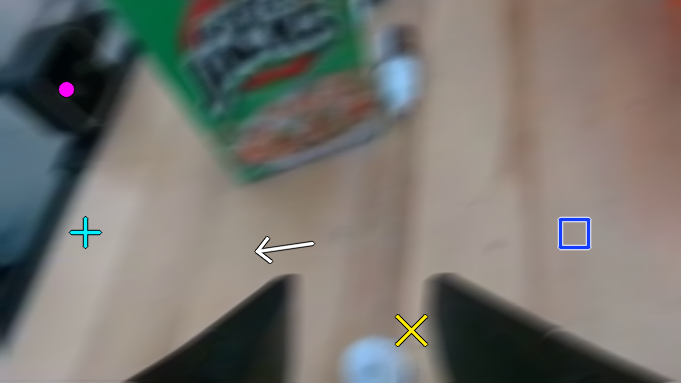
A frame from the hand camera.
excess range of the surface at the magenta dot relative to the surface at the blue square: 6.5 centimeters.
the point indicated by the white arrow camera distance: 20.2 centimeters.
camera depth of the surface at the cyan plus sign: 23.1 centimeters.
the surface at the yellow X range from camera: 16.9 centimeters.
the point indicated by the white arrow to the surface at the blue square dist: 12.9 centimeters.
